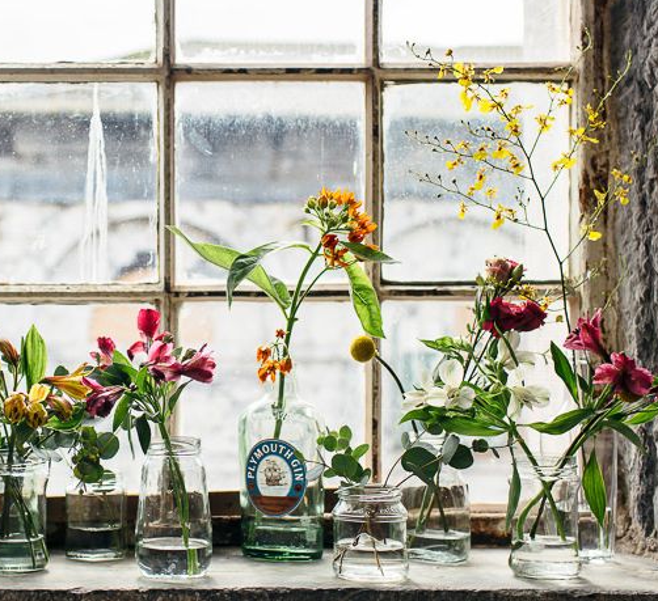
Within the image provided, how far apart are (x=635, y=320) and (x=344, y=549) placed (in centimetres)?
48

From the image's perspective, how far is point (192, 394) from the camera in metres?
1.60

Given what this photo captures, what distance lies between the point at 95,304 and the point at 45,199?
0.16 meters

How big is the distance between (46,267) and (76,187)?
0.39 feet

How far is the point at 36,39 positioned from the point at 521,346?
0.80 m

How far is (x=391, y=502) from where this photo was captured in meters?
1.38

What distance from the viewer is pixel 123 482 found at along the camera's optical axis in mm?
1559

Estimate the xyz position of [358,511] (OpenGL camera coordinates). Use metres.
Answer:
(0.03, -0.25, -1.37)

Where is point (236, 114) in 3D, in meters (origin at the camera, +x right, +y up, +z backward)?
(-0.13, 0.26, -1.60)

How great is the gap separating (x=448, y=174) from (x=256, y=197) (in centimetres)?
27

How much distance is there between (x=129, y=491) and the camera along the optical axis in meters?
1.58

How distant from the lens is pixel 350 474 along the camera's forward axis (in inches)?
56.0

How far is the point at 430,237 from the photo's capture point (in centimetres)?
160

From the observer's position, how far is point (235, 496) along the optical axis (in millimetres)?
1573

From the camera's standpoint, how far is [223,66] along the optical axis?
1.59 m

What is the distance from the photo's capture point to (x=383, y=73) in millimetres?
1587

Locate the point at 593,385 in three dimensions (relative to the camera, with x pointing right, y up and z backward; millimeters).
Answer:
(317, -102, -1392)

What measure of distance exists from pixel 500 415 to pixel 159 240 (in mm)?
527
